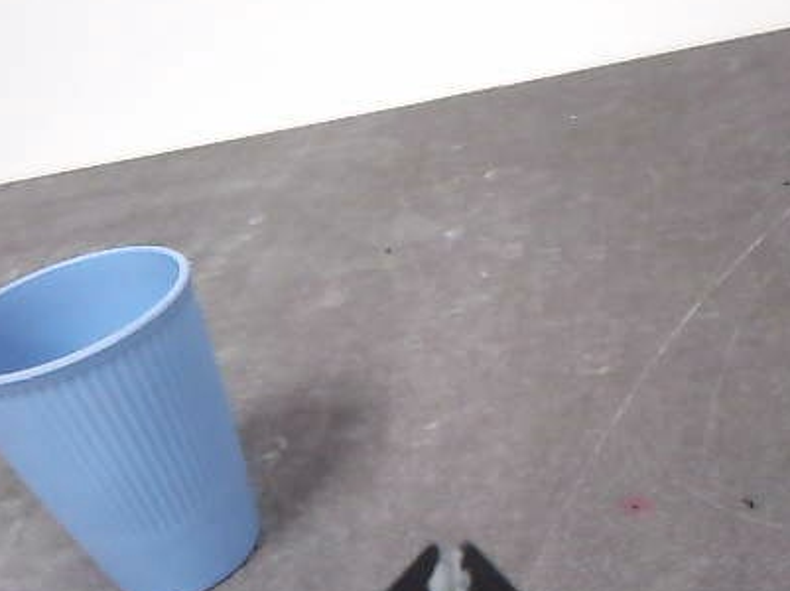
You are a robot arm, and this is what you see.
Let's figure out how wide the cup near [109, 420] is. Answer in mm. Approximately 73 mm.
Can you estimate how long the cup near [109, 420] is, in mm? 124 mm or so.
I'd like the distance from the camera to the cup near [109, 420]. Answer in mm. Close to 267 mm.
